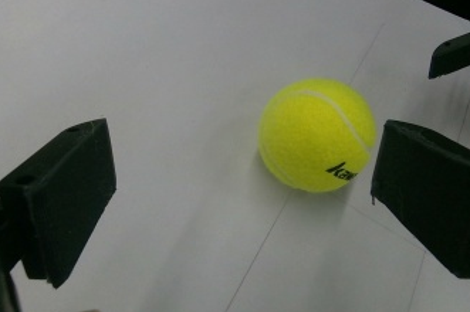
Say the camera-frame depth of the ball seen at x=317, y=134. 15.3 centimetres.
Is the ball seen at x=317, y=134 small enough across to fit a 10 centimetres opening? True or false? True.
